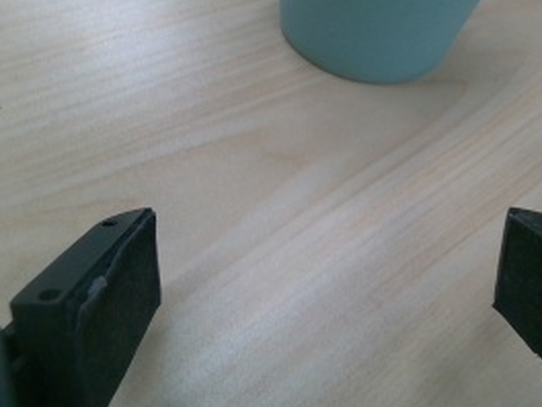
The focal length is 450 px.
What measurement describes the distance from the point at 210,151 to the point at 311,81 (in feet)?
0.16

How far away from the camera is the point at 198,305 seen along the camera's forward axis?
4.58 inches

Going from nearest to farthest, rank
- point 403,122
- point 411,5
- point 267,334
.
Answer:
1. point 267,334
2. point 411,5
3. point 403,122

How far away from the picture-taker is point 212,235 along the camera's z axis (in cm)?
12.7

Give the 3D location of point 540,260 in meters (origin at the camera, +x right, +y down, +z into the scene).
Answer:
(0.050, 0.011, 0.081)

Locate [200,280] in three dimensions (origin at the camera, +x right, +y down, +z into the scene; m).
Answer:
(-0.019, 0.021, 0.120)

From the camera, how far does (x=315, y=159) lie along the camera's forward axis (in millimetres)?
146

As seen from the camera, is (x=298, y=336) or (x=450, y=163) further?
(x=450, y=163)

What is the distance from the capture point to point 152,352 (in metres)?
0.11

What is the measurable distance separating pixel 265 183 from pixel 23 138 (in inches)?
2.98

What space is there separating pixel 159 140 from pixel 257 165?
3.3cm

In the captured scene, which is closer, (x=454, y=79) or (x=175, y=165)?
(x=175, y=165)

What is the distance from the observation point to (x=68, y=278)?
69 mm

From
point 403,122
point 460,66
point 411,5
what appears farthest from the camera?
point 460,66

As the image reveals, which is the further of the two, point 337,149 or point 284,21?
point 284,21

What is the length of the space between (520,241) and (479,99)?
102mm

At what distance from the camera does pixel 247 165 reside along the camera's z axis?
0.14m

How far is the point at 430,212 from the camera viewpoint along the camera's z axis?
0.458 ft

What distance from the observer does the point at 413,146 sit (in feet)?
0.51

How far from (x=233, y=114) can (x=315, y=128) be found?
0.094ft

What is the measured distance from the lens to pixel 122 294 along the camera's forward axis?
0.08 m

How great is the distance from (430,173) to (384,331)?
2.30 inches

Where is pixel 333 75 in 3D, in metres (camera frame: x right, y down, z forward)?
(0.024, -0.049, 0.169)
